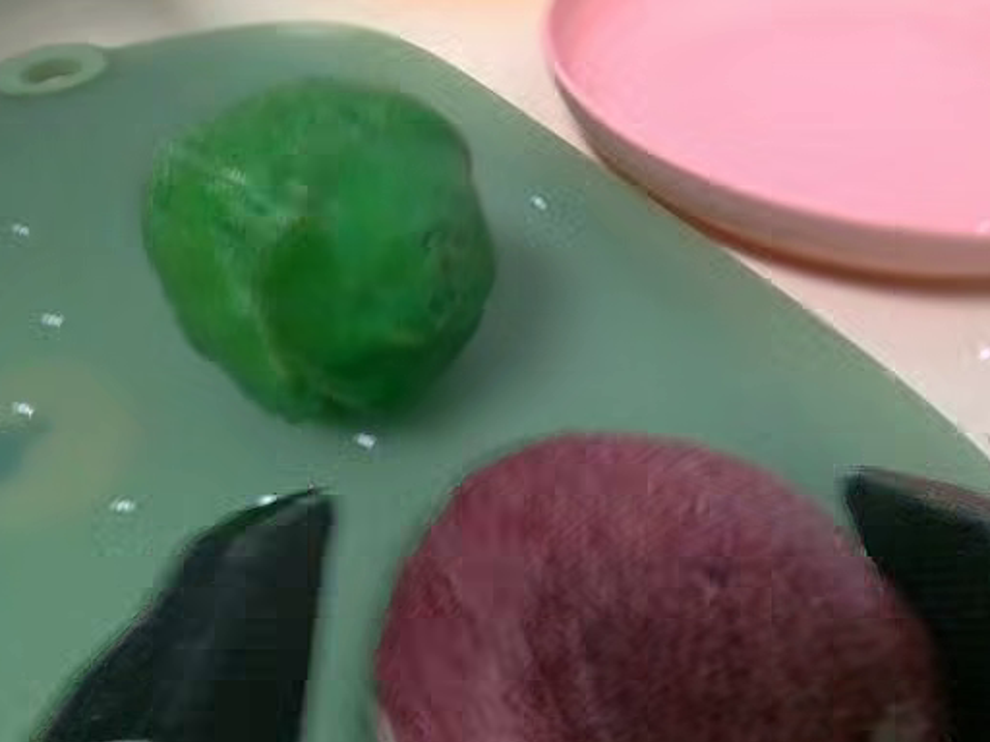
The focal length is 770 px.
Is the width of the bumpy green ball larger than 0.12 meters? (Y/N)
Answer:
N
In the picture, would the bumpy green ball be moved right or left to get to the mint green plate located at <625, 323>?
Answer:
right
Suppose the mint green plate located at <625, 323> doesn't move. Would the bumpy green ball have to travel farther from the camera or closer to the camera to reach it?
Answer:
farther
